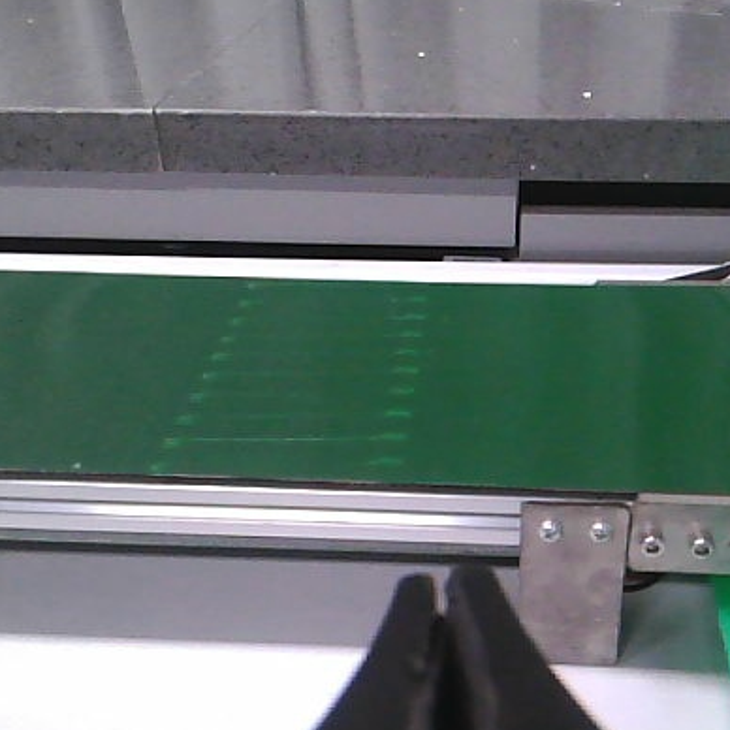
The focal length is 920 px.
Determine whether the green conveyor belt at pixel (672, 388) is within 20 cm of the end-effector fingertips.
A) No B) Yes
-> A
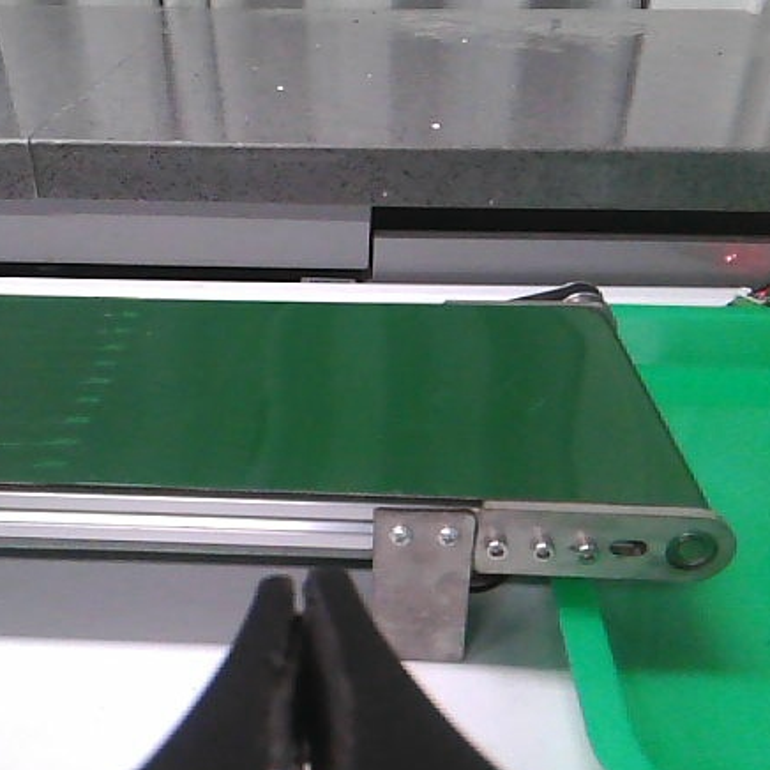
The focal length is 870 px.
Determine whether the green conveyor belt at pixel (299, 398) is within 48 cm of the end-effector fingertips.
A) Yes B) No
-> A
